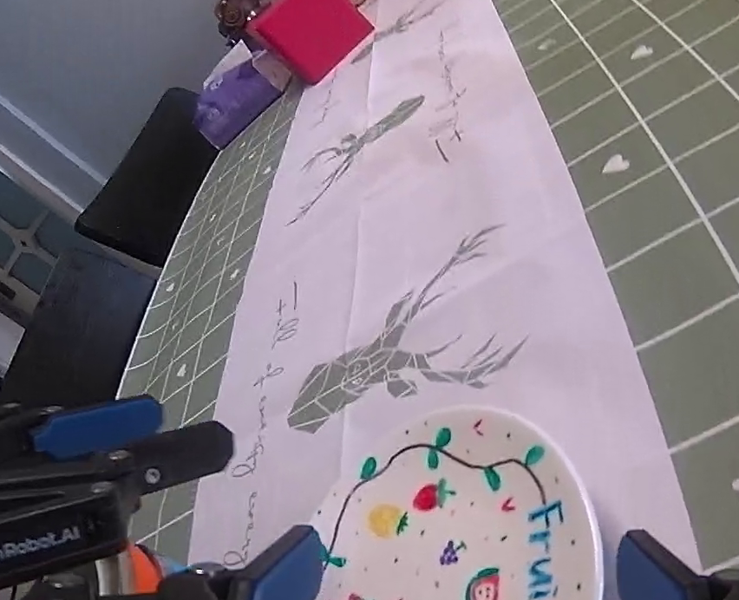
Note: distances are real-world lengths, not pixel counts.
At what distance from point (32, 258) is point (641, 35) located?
189.9 centimetres

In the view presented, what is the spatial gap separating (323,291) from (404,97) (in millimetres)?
227

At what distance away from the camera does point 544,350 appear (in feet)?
0.867

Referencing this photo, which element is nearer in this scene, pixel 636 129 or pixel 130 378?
pixel 636 129

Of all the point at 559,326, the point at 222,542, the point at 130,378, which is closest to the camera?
the point at 559,326

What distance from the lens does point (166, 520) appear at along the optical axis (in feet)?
1.383

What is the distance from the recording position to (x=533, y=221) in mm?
325

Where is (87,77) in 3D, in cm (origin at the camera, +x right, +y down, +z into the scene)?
(-62.3, -49.3, 126.7)

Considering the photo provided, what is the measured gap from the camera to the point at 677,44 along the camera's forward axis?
1.098 ft

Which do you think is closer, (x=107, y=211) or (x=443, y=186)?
(x=443, y=186)

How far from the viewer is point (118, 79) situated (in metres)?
1.268

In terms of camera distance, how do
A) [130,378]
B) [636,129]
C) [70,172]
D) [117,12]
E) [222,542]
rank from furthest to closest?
[70,172], [117,12], [130,378], [222,542], [636,129]

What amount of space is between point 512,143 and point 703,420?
241mm

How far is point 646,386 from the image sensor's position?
8.54 inches

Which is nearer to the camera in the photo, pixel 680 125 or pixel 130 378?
pixel 680 125

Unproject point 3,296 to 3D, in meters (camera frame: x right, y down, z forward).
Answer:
(-1.248, -0.053, 1.964)

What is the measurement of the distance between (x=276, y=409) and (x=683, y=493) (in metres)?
0.265

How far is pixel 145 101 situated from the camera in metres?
1.306

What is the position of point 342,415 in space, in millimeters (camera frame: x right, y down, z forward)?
(-15, 60, 338)

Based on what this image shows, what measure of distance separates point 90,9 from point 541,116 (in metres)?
1.146

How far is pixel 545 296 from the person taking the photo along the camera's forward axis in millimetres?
285

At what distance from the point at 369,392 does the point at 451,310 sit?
5.9 centimetres

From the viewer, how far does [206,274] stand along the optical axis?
2.187 feet
